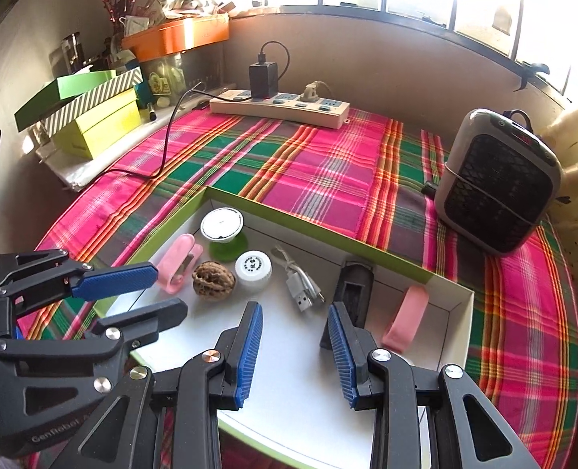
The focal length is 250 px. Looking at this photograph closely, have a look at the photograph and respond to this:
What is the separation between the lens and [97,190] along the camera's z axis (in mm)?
284

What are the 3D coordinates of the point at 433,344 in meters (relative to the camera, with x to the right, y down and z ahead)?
(0.109, 0.082, 0.148)

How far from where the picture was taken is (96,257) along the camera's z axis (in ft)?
0.681

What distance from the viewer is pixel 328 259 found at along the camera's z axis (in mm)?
195

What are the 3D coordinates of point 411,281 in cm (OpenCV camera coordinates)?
(9.0, 3.4, 16.4)

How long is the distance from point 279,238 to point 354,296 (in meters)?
0.083

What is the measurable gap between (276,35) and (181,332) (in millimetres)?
606

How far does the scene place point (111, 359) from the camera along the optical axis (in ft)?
0.236

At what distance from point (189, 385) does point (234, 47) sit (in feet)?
2.254

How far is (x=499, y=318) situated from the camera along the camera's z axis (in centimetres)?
15.6

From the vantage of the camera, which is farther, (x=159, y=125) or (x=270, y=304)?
(x=159, y=125)

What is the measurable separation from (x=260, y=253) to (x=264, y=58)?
369 mm

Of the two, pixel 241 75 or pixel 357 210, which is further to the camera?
pixel 241 75

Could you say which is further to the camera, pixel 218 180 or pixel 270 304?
pixel 218 180

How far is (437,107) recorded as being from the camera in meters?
0.385

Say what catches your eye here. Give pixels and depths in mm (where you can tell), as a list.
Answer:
- plaid-covered desk (319, 166): 286 mm
- USB cable (301, 289)

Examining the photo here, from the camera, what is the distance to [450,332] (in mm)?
145

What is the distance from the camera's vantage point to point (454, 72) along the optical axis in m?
0.317
